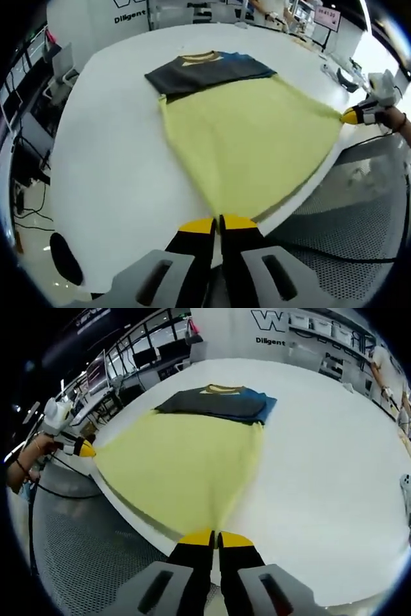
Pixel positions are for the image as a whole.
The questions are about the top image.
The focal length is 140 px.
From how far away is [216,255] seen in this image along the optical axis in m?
0.14

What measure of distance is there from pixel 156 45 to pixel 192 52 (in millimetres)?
234

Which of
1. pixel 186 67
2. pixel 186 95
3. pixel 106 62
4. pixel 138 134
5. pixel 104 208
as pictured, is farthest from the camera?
pixel 106 62

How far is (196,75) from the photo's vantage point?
295 millimetres

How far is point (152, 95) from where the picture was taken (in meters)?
0.27

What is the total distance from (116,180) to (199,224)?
0.16 m

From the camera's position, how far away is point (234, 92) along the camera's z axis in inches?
10.96

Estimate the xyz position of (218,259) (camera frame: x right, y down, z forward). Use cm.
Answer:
(1.5, 13.4, 14.2)

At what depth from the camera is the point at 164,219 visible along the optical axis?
0.16 meters

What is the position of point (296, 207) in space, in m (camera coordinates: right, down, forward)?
(0.139, 0.082, 0.173)

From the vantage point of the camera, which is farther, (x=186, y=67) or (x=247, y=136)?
(x=186, y=67)

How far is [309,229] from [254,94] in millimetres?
285

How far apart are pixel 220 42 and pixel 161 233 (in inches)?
26.20

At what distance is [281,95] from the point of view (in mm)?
289

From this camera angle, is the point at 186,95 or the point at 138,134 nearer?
the point at 138,134

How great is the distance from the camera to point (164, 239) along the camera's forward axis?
0.15 meters

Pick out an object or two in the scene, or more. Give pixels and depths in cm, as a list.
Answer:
- yellow garment [249,136]: 21.7 cm

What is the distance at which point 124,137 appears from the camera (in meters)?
0.22
